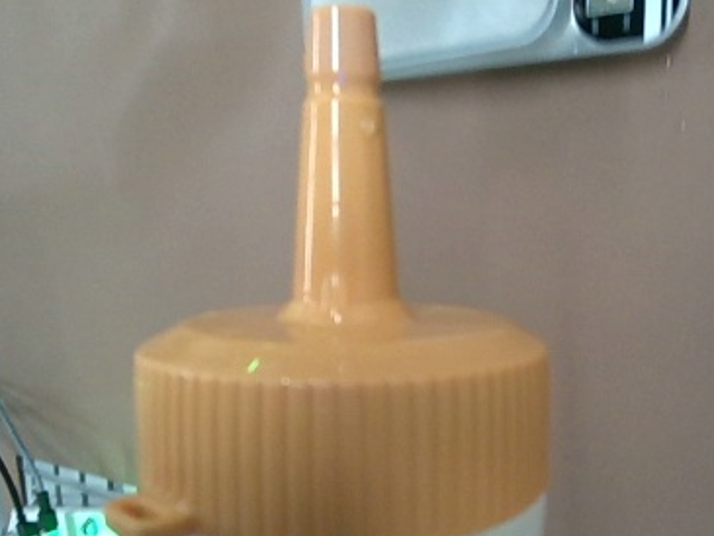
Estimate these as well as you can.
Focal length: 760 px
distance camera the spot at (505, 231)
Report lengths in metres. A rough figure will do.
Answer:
0.40 metres
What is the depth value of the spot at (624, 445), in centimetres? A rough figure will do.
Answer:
37 centimetres
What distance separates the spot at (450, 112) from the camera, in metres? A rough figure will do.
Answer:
0.42 metres
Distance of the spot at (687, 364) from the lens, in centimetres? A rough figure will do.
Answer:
35 centimetres
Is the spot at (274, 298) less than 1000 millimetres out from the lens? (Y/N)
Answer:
Y
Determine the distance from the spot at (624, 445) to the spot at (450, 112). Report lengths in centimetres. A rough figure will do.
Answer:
20 centimetres
